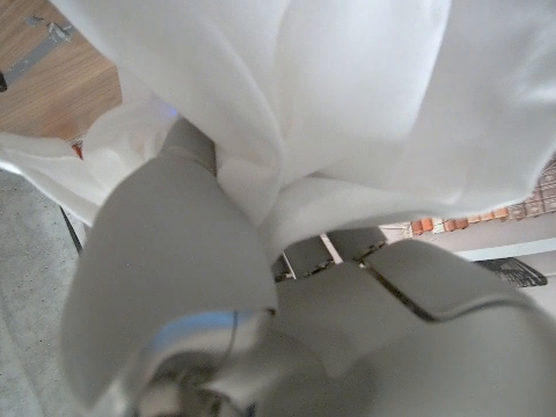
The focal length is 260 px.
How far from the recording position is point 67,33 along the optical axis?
0.27 m

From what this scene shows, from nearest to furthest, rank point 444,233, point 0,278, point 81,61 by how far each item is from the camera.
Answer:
point 81,61 → point 444,233 → point 0,278

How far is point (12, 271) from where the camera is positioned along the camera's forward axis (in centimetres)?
64.2

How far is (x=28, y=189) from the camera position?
2.295 feet

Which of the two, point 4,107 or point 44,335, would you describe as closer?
point 4,107

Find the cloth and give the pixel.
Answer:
[341,105]

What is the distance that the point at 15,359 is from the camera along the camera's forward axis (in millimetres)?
620

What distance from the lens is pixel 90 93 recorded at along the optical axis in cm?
41.1

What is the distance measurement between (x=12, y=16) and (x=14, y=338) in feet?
2.68

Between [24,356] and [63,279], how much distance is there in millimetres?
209

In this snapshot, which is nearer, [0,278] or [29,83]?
[29,83]

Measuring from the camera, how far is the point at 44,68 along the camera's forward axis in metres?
0.31

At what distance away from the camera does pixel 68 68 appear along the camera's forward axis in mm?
327

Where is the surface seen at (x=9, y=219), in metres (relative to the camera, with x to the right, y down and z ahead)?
(-0.792, 0.029, 0.656)

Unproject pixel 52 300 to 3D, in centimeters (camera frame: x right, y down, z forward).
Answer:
(-70.4, 26.5, 70.7)

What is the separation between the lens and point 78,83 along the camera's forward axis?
37.0 cm

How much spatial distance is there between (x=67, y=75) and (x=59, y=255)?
64.1 cm

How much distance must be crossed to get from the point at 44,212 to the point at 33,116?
445 millimetres
